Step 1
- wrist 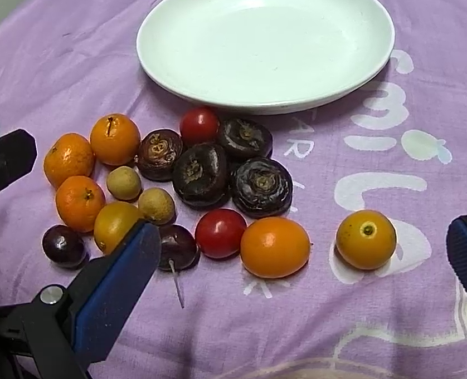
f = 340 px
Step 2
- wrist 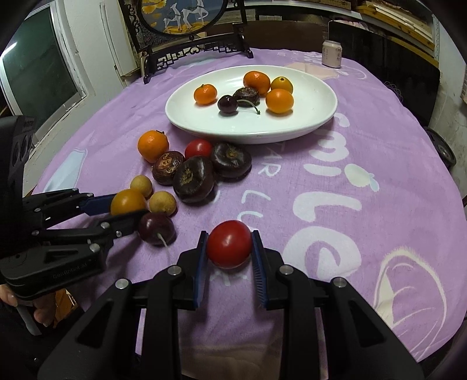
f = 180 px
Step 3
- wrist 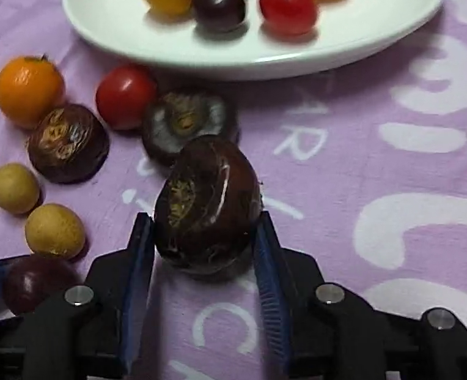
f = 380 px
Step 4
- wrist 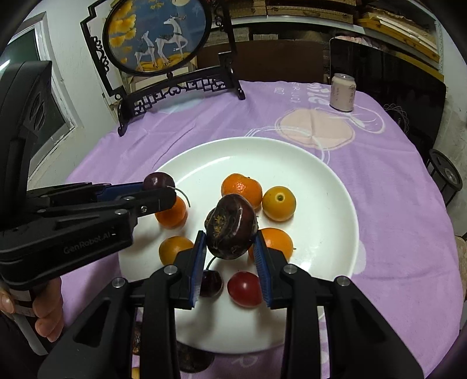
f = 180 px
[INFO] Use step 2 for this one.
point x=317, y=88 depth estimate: 9.3 inches
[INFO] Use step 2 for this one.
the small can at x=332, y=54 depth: 13.9 inches
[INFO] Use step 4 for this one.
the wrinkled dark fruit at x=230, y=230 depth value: 4.1 inches
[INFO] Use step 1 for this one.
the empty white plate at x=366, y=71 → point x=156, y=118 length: 7.1 inches
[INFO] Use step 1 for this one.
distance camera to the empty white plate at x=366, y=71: 9.6 inches
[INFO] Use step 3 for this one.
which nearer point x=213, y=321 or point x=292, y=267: point x=292, y=267
